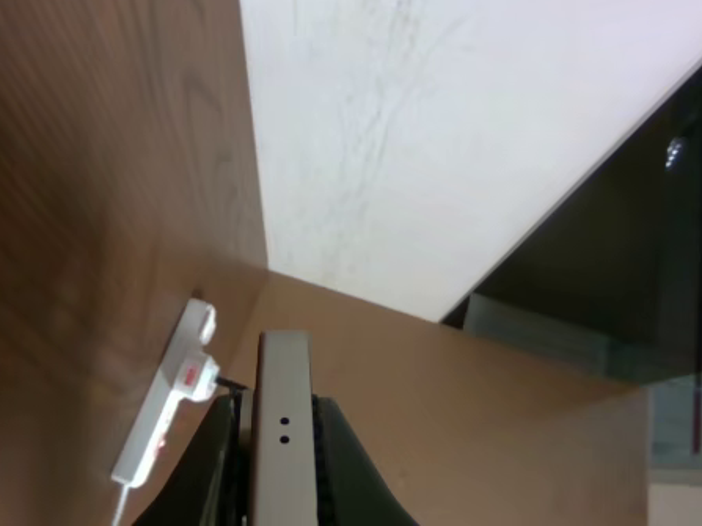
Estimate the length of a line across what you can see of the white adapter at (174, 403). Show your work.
Physical size ≈ 20.6 cm
Edges: (139, 485), (214, 314)
Apparent size = √((214 - 139)² + (485 - 314)²) = 187 px
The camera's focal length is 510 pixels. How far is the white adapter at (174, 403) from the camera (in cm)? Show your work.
Distance = focal length × physical size / apparent size = 510 × 20.6 / 187 = 56.2 cm
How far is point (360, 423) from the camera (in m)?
0.956
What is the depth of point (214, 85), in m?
0.467
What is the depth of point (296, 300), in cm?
106.4
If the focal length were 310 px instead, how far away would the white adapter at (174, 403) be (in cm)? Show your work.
Distance = focal length × physical size / apparent size = 310 × 20.6 / 187 = 34.1 cm
